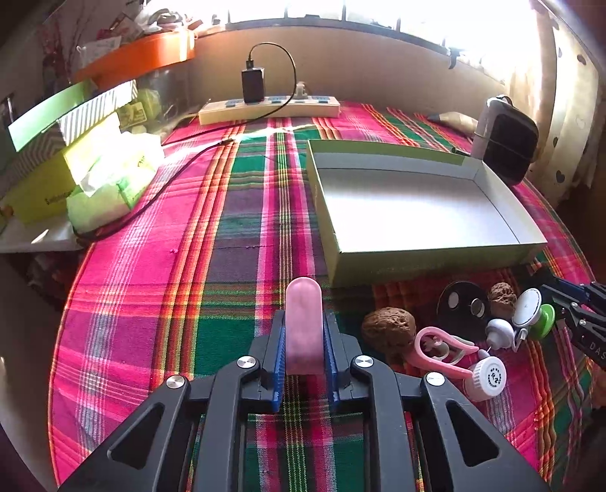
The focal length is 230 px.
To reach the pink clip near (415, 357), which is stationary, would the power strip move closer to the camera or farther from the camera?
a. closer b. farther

a

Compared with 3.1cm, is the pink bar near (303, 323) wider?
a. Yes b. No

b

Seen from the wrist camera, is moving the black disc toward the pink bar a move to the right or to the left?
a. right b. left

b

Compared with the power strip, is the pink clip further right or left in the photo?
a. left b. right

b

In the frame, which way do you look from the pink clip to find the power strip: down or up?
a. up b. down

a

